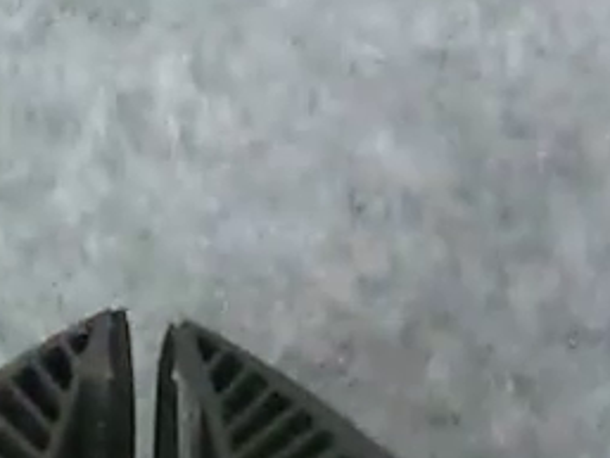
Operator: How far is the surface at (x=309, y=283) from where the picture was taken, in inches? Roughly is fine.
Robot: 7
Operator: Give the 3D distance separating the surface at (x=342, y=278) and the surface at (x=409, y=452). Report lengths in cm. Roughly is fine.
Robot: 3
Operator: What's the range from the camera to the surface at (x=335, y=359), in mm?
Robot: 175
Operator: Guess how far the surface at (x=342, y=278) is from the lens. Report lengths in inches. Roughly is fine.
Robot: 7
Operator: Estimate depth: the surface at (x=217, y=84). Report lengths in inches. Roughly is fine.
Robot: 7
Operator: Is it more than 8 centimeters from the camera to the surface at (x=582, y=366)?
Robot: yes
